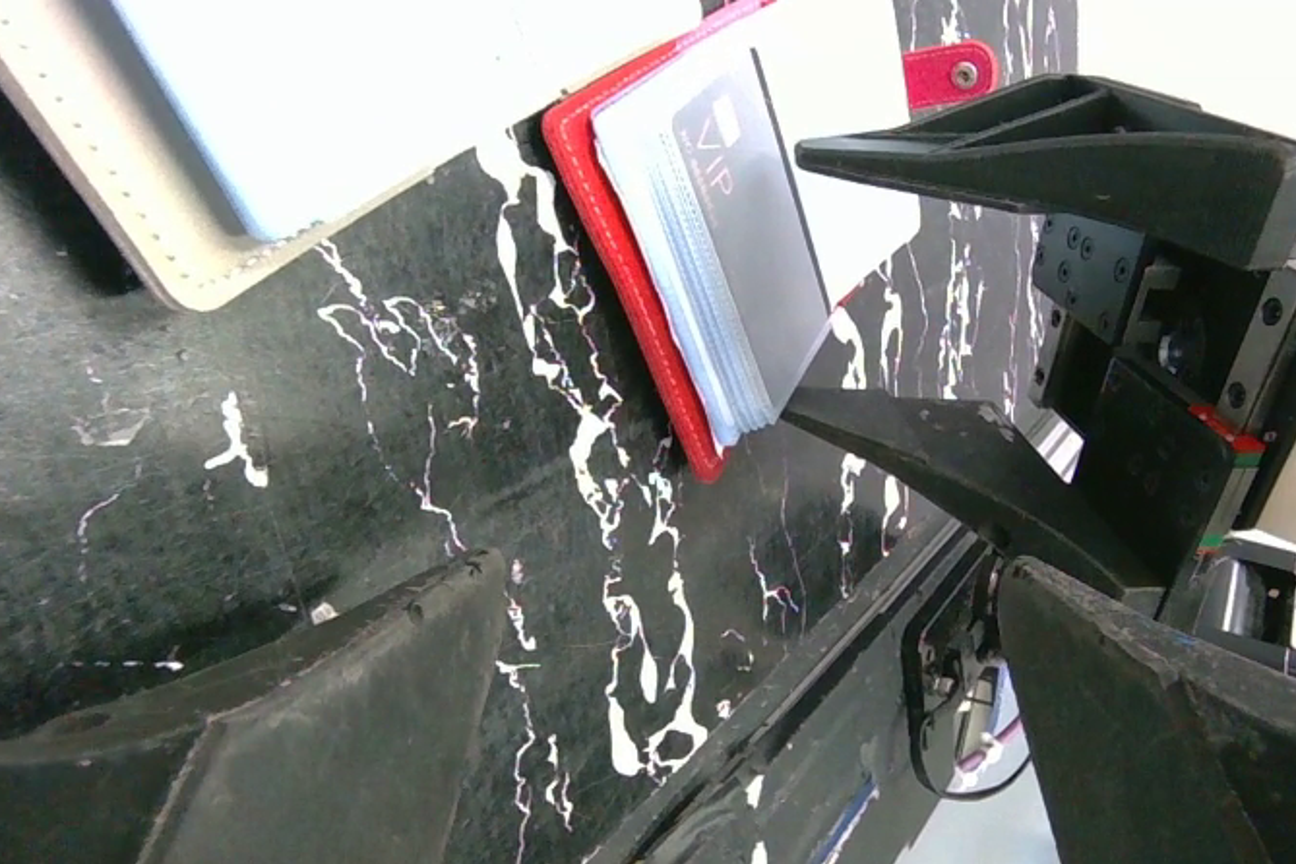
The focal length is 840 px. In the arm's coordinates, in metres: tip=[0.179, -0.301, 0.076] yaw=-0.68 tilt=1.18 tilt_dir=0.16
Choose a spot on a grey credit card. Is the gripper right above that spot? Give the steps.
Grey credit card: at (727, 136)
Where the gripper would land: (496, 534)
Error right in the image ≈ 0.065 m
Error up in the image ≈ 0.096 m
Image right, in the arm's axes = (cos(yaw), sin(yaw)) = (cos(-0.68), sin(-0.68)) = (0.778, -0.629)
Image up, in the arm's axes = (-sin(yaw), cos(yaw)) = (0.629, 0.778)
Move = error right × image right + error up × image up = 0.065 × (0.778, -0.629) + 0.096 × (0.629, 0.778) = (0.111, 0.034) m
Target = tip + move = (0.179, -0.301) + (0.111, 0.034) = (0.290, -0.267) m
Length of the move = √(0.111² + 0.034²) = 0.116 m
Lined up (within 0.02 m)? 0.116 ≥ 0.02, so no
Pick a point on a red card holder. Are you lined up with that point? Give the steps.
Red card holder: at (568, 121)
Where the gripper would land: (496, 534)
Error right in the image ≈ 0.018 m
Error up in the image ≈ 0.091 m
Image right, in the arm's axes = (cos(yaw), sin(yaw)) = (cos(-0.68), sin(-0.68)) = (0.778, -0.629)
Image up, in the arm's axes = (-sin(yaw), cos(yaw)) = (0.629, 0.778)
Move = error right × image right + error up × image up = 0.018 × (0.778, -0.629) + 0.091 × (0.629, 0.778) = (0.071, 0.059) m
Target = tip + move = (0.179, -0.301) + (0.071, 0.059) = (0.250, -0.242) m
Length of the move = √(0.071² + 0.059²) = 0.092 m
Lined up (within 0.02 m)? 0.092 ≥ 0.02, so no
